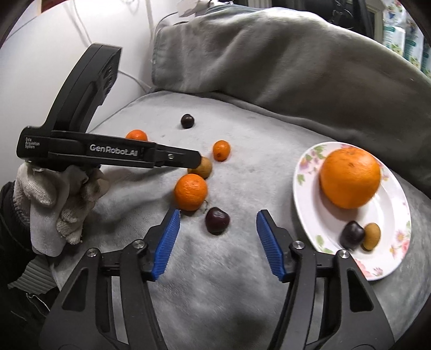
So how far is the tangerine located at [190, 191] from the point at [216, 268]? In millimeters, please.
About 73 mm
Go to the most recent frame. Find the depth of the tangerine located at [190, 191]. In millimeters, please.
About 151 mm
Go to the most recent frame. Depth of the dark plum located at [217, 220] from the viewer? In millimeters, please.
About 143 mm
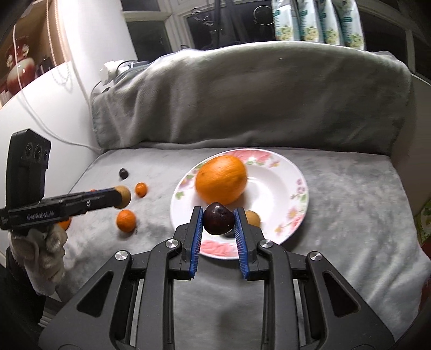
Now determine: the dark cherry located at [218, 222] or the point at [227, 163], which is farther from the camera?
The point at [227, 163]
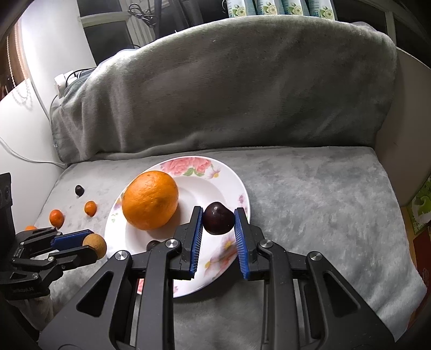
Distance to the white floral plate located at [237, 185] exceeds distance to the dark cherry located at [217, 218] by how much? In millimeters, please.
About 61 mm
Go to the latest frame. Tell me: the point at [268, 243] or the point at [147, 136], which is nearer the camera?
The point at [268, 243]
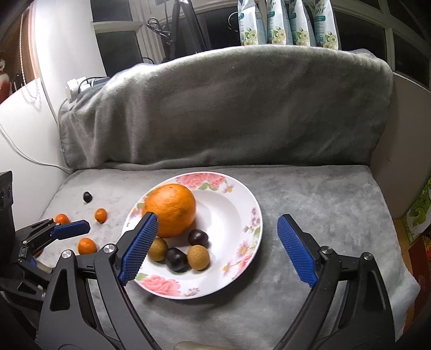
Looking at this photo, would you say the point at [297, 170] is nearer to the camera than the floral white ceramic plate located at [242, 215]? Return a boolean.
False
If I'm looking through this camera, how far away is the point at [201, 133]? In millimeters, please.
About 270 mm
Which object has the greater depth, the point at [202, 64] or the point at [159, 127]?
The point at [159, 127]
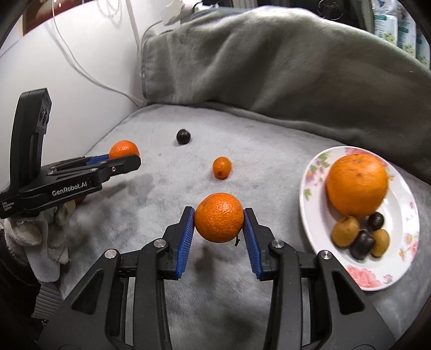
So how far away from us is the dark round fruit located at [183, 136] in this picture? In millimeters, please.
About 261 mm
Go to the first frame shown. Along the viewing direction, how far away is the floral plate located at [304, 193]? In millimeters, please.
About 143 mm
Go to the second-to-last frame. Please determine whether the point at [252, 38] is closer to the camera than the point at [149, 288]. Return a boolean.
False
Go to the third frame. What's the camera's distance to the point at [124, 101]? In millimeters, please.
About 228 mm
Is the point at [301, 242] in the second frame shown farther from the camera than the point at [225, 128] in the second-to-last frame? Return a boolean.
False
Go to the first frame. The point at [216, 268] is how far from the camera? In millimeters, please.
About 122 mm
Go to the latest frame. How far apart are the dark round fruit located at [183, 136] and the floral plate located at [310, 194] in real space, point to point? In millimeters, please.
About 202 mm
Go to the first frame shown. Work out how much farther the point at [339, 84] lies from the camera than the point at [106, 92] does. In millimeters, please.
About 32 mm
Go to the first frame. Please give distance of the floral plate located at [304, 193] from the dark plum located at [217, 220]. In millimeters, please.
About 86 mm
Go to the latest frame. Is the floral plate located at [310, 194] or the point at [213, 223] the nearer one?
The point at [213, 223]
